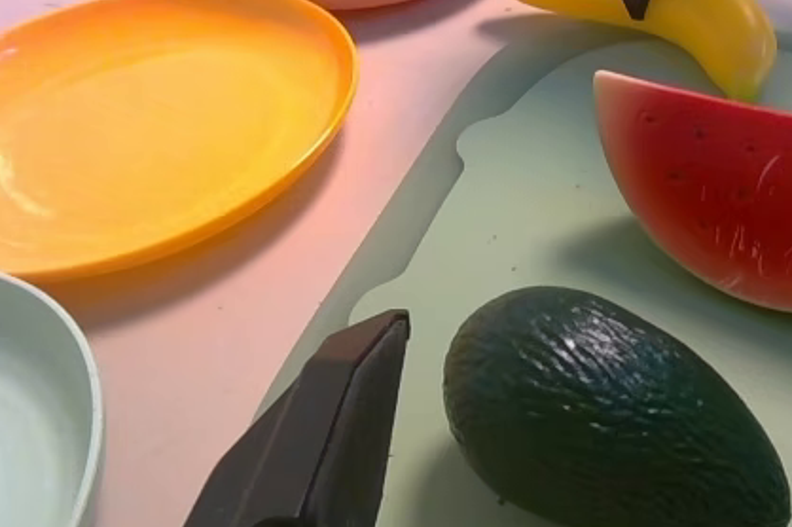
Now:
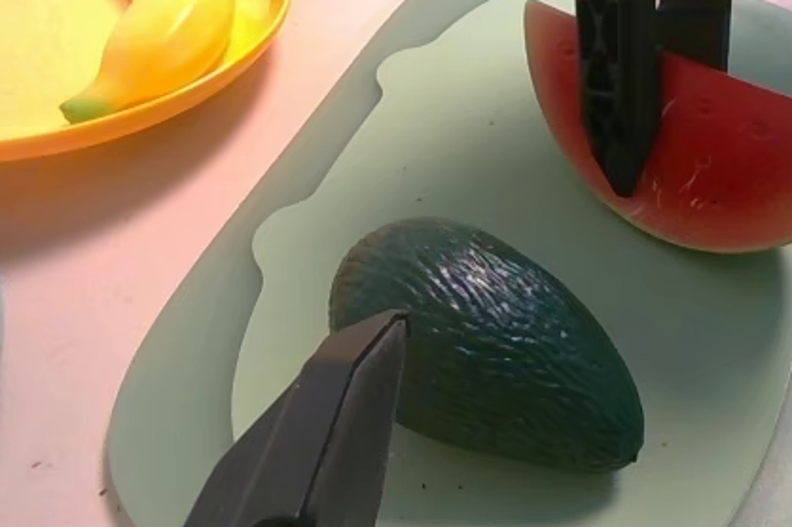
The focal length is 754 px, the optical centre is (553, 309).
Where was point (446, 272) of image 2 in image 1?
[571, 343]
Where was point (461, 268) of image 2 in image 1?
[586, 338]
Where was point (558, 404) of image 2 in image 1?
[701, 480]
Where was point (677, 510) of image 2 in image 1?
out of view
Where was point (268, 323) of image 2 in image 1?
hidden
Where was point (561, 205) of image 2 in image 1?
[659, 264]
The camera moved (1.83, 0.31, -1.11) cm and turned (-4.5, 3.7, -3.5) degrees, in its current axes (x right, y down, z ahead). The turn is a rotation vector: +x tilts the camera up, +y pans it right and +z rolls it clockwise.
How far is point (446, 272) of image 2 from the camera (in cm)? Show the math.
Match in image 1: (571, 343)
Lens distortion: small
Corrected for the turn = (571, 343) rotated by (4.5, -3.7, 3.5) degrees = (522, 283)
Shift in x = 522 - 446 = 76 px
Pixels from centre = 522 - 553 = -31 px
Depth = (focal length * move right - pixels from centre * move ahead) / shift = (754 * 1.83 - (-31) * (-1.11)) / 76 = (1379.82 - 34.41) / 76 = 1345.41 / 76 = 17.7 cm
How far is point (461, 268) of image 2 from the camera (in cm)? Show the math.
Match in image 1: (586, 338)
Lens distortion: small
Corrected for the turn = (586, 338) rotated by (4.5, -3.7, 3.5) degrees = (537, 279)
Shift in x = 537 - 461 = 76 px
Pixels from centre = 537 - 553 = -16 px
Depth = (focal length * move right - pixels from centre * move ahead) / shift = (754 * 1.83 - (-16) * (-1.11)) / 76 = (1379.82 - 17.76) / 76 = 1362.06 / 76 = 17.9 cm
